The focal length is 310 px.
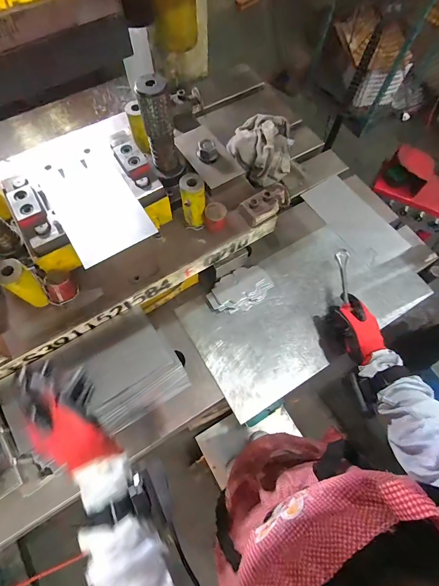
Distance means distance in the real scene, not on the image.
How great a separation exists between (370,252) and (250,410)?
0.449 metres

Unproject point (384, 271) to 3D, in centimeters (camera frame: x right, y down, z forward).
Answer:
(37.2, -4.7, 70.7)

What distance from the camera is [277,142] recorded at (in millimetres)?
806

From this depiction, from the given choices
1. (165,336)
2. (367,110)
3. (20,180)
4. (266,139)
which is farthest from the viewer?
(367,110)

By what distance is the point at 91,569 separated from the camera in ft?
1.101

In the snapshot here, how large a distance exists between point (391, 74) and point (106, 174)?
230.9 centimetres

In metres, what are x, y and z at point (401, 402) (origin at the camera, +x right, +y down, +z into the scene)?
(0.273, 0.164, 0.471)

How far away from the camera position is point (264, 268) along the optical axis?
0.677 metres

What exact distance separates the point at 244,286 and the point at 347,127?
2177 mm

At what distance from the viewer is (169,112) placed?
1.561ft

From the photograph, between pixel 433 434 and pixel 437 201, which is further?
pixel 437 201

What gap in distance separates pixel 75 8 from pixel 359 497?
0.488 metres

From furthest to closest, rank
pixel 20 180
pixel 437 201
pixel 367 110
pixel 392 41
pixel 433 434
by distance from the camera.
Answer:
pixel 367 110 > pixel 392 41 > pixel 437 201 > pixel 20 180 > pixel 433 434

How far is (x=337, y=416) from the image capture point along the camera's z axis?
1.460m

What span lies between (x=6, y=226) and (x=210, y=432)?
3.713 ft

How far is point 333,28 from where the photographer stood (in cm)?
203.3

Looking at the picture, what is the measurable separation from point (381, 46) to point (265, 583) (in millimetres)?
2577

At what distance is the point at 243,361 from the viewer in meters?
0.629

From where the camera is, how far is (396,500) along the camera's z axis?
22.3cm

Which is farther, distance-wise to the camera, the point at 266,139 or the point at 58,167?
the point at 266,139

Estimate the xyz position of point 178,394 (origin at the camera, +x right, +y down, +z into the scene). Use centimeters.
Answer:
(-7.8, 19.2, 59.7)

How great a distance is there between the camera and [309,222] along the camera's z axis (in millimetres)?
781

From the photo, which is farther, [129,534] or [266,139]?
[266,139]
